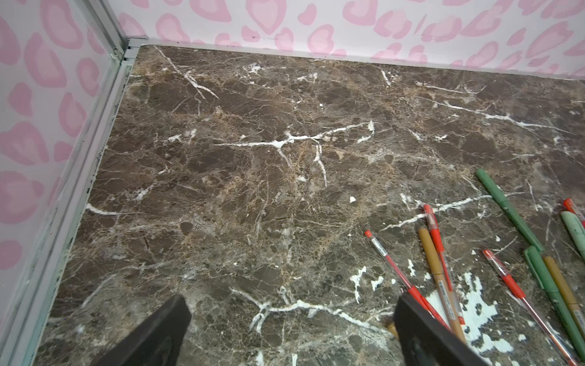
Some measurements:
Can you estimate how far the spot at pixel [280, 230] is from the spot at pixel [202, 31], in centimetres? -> 39.8 centimetres
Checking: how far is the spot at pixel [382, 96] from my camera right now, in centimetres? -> 43.0 centimetres
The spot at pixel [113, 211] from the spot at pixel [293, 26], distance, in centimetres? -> 42.9 centimetres
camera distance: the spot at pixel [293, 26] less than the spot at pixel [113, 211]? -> no
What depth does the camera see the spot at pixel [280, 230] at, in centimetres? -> 30.3 centimetres
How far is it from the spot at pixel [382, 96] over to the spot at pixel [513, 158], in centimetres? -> 25.9 centimetres
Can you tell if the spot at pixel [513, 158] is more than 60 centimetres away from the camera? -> no
